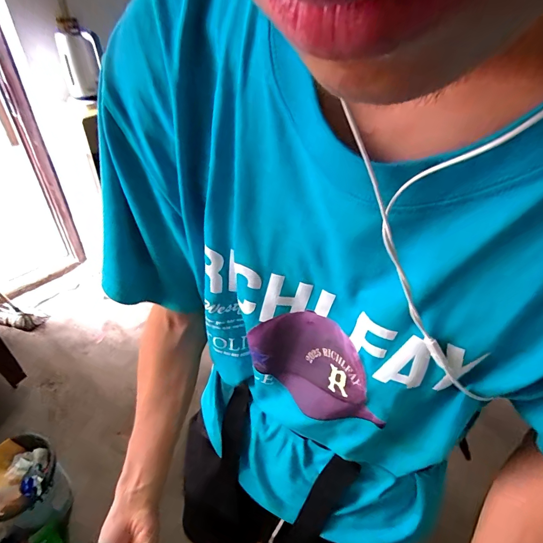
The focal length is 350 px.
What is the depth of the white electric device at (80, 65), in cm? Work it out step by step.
Opposite edges: (74, 34), (88, 100)
True size ≈ 26.4 cm
Size in pixels = √((88 - 74)² + (100 - 34)²) = 67 px
Distance from the camera = focal length × true size / size in pixels = 350 × 26.4 / 67 = 137.9 cm
